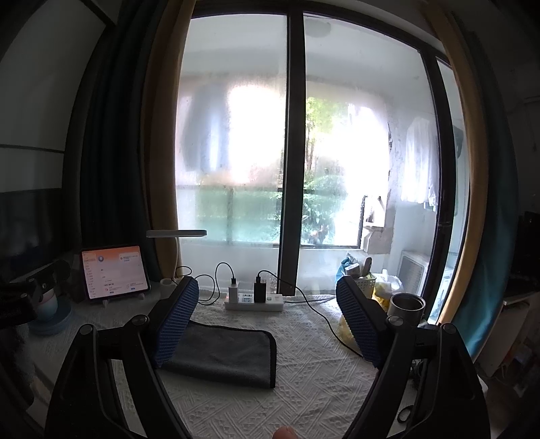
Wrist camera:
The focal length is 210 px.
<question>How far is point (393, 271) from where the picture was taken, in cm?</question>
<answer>90.9</answer>
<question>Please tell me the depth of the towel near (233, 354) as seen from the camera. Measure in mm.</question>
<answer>407</answer>
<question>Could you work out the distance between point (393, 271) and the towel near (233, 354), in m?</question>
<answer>0.887</answer>
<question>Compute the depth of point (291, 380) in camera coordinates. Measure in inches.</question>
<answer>13.3</answer>
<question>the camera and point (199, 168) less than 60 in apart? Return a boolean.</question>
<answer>True</answer>
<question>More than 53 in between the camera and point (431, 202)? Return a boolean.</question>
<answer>False</answer>
